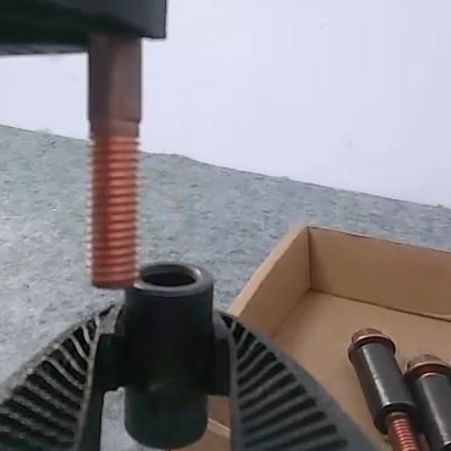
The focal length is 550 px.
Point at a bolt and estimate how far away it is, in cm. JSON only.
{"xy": [370, 351], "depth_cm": 23.9}
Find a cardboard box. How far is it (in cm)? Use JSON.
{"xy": [328, 284], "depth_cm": 30.7}
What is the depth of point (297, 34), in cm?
43.5
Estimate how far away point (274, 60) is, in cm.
45.2
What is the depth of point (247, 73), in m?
0.469
